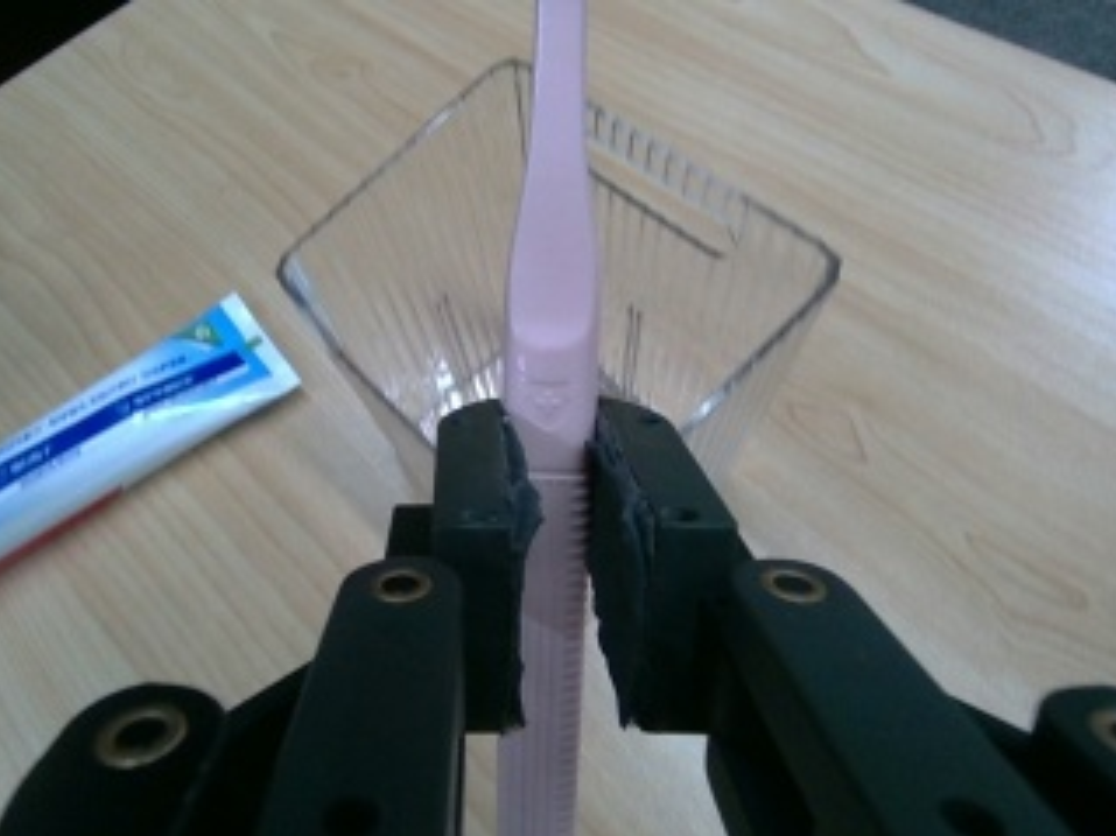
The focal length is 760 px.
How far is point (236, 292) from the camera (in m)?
0.337
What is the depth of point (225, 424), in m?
0.296
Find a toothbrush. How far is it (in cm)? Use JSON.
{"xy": [551, 757], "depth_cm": 10.7}
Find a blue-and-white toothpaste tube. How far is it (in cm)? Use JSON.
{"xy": [211, 376], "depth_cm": 30.0}
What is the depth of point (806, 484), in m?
0.260
